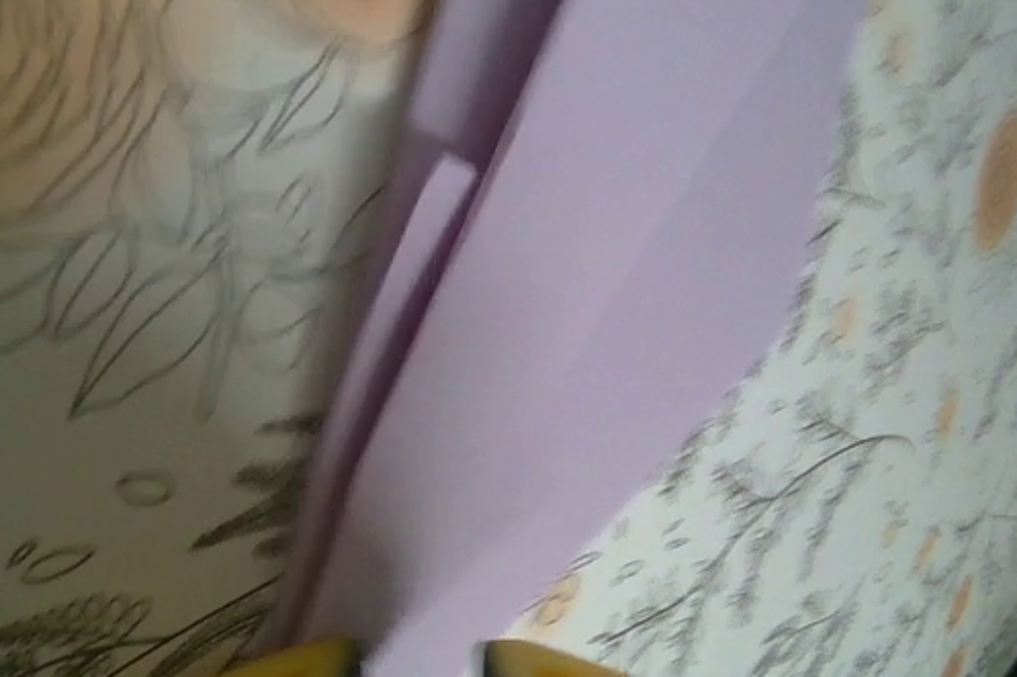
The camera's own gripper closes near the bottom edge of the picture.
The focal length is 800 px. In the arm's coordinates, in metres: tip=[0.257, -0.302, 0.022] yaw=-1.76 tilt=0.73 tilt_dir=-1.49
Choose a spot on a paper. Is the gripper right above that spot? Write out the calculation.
Paper: at (647, 260)
Spot straight below the gripper: (373, 640)
Offset right in the picture: about 0.052 m
Offset up in the picture: about 0.043 m
Picture right, in the arm's axes = (cos(yaw), sin(yaw)) = (cos(-1.76), sin(-1.76)) = (-0.188, -0.982)
Picture up, in the arm's axes = (-sin(yaw), cos(yaw)) = (0.982, -0.188)
Move = offset right * picture right + offset up * picture up = 0.052 * (-0.188, -0.982) + 0.043 * (0.982, -0.188) = (0.032, -0.059) m
Target = tip + move = (0.257, -0.302) + (0.032, -0.059) = (0.289, -0.361) m
Length of the move = sqrt(0.032^2 + (-0.059)^2) = 0.067 m
Lined up (within 0.02 m)? 0.067 >= 0.02, so no
